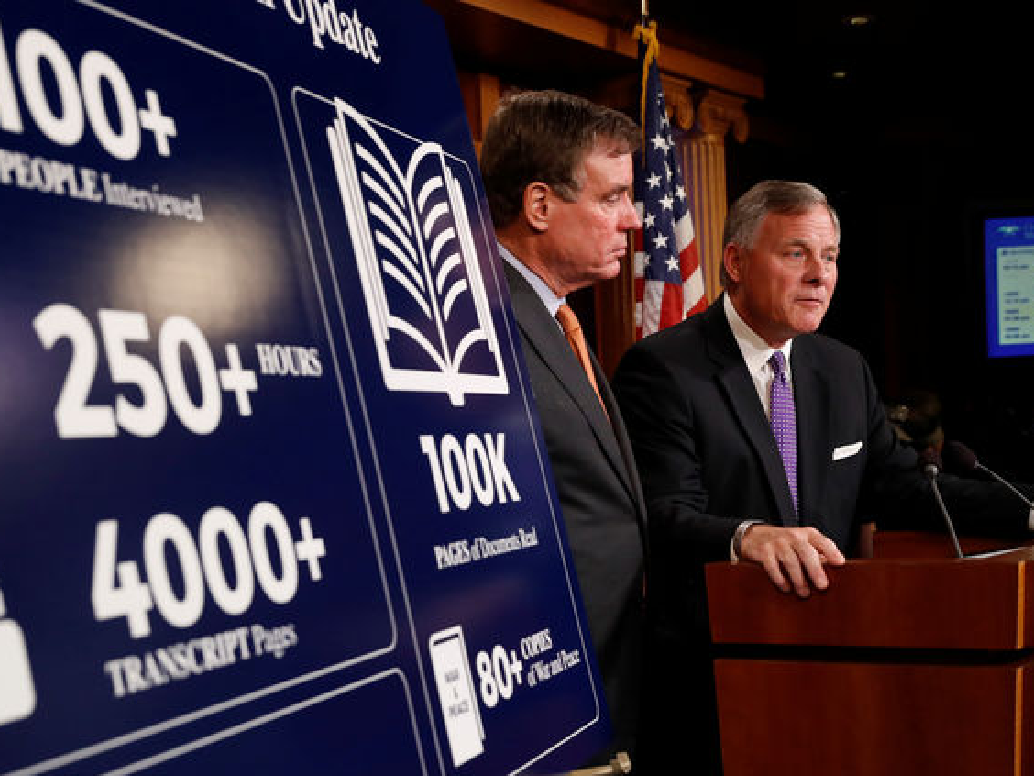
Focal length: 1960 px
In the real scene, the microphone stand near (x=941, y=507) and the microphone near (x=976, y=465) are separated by 0.24 m, point to point.
